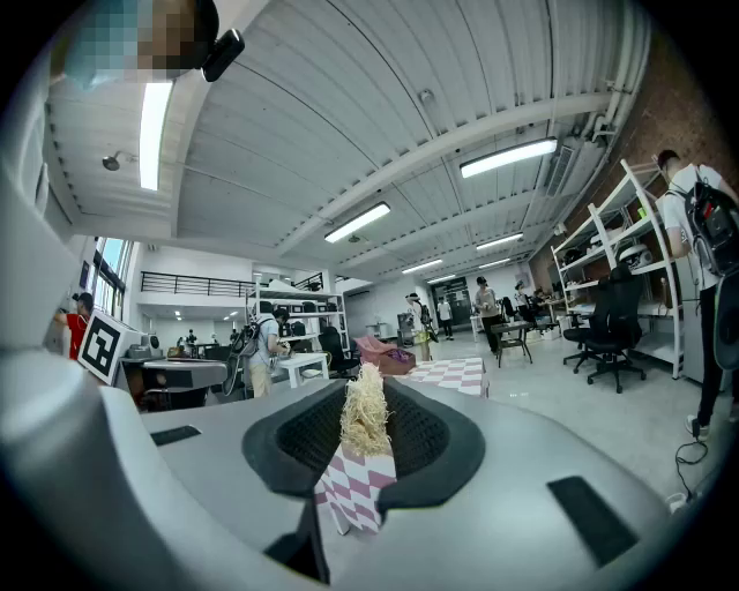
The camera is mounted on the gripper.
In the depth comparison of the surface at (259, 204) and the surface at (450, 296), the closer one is the surface at (259, 204).
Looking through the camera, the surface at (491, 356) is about 299 centimeters away.
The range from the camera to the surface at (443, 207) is 285 centimeters.
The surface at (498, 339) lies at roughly 244 centimeters from the camera.
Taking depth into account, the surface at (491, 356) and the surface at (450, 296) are 296 centimeters apart.
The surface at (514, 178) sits 202 centimeters from the camera.
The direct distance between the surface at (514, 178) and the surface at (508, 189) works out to 32 centimeters.
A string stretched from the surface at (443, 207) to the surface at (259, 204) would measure 307 centimeters.
